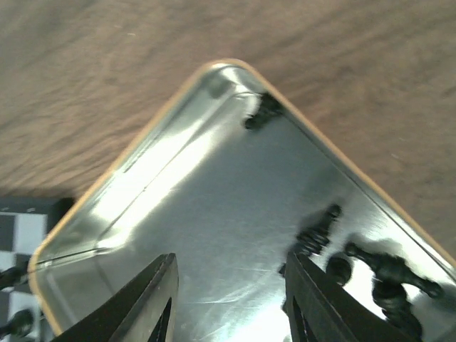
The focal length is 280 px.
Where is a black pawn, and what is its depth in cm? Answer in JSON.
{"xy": [390, 268], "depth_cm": 14.3}
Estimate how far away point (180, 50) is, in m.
0.213
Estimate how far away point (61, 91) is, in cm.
25.0
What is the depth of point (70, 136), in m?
0.242
